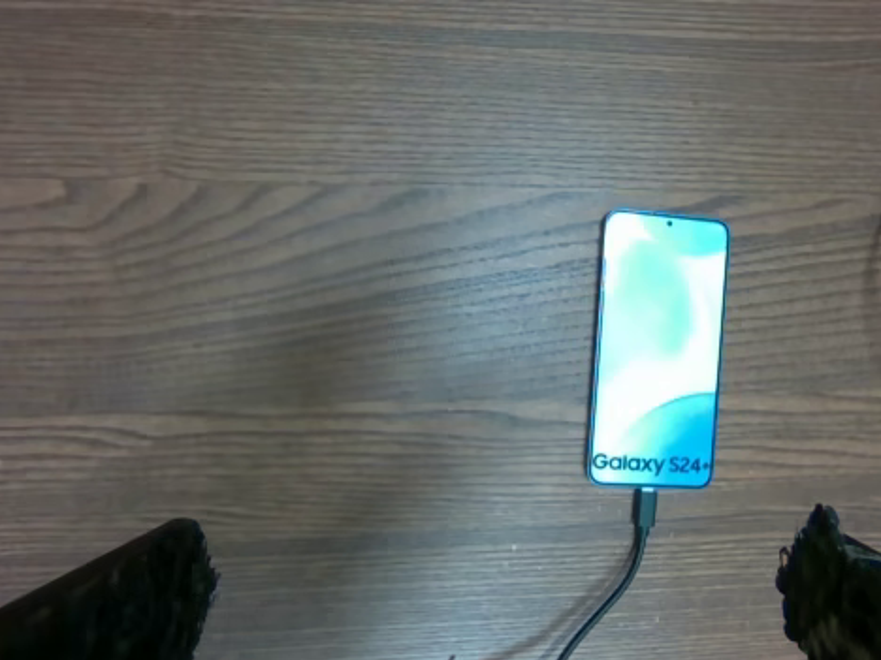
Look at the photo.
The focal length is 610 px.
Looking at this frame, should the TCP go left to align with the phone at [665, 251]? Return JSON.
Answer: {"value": false}
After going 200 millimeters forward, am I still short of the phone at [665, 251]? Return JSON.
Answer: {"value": true}
